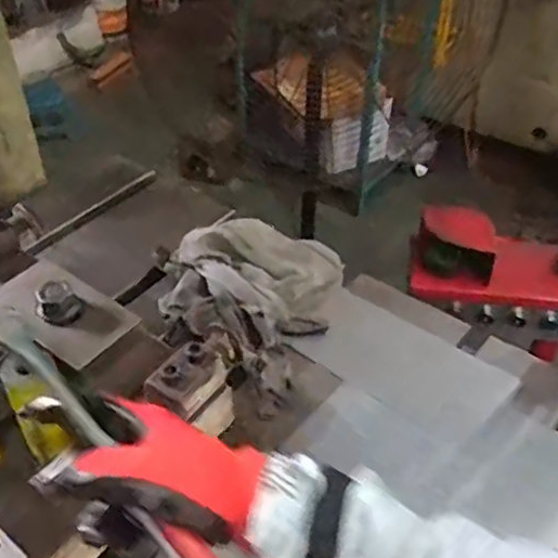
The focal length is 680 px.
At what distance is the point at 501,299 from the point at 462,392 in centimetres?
53.9

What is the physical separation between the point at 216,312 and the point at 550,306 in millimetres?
709

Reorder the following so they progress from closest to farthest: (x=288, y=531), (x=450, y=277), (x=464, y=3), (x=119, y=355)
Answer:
(x=288, y=531), (x=119, y=355), (x=450, y=277), (x=464, y=3)

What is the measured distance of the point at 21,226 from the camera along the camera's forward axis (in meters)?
0.786

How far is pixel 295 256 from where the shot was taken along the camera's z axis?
91.2 cm

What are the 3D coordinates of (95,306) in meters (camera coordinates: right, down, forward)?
(-0.179, 0.027, 0.662)

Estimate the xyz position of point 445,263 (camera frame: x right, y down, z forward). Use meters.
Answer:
(0.299, -0.029, 1.252)

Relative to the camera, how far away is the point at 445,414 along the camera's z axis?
77.0 centimetres

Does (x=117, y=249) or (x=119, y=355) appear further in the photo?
(x=117, y=249)

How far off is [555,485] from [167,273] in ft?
1.732

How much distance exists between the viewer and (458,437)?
753 millimetres

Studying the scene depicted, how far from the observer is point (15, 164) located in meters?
1.045

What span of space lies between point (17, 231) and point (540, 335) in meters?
0.973

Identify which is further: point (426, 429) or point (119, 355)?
point (426, 429)

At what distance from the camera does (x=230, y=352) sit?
61.8cm

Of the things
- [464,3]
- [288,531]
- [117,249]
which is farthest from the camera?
[464,3]

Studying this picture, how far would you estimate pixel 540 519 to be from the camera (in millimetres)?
710

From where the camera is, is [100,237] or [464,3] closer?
[100,237]

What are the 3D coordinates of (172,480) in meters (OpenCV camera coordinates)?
(-0.059, 0.112, 0.387)

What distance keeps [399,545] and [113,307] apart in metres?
0.377

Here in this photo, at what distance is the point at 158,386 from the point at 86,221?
484mm

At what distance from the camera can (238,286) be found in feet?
2.707

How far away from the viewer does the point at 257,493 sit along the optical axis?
38.7 centimetres
